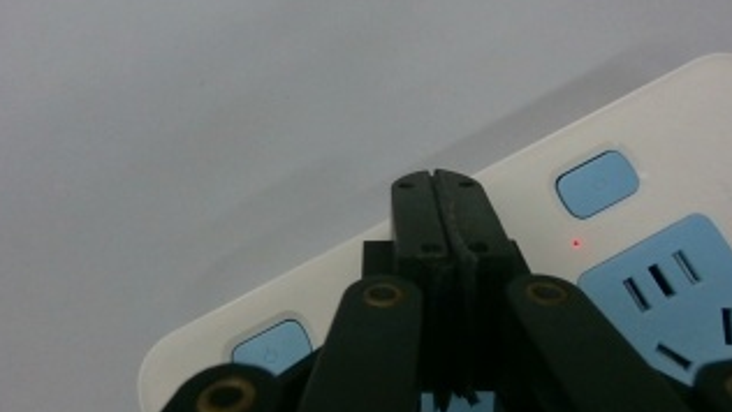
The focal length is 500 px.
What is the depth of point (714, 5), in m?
0.156
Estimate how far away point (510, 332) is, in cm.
7.0
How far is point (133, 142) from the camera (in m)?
0.160
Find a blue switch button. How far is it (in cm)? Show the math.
Location: (601, 184)
Edges: (563, 202), (630, 166)
Apparent size = √((630 − 563)² + (202 − 166)²) = 76 px
Physical size ≈ 1.8 cm
Depth = focal length × physical size ÷ apparent size = 500 × 1.8 ÷ 76 = 11.8 cm
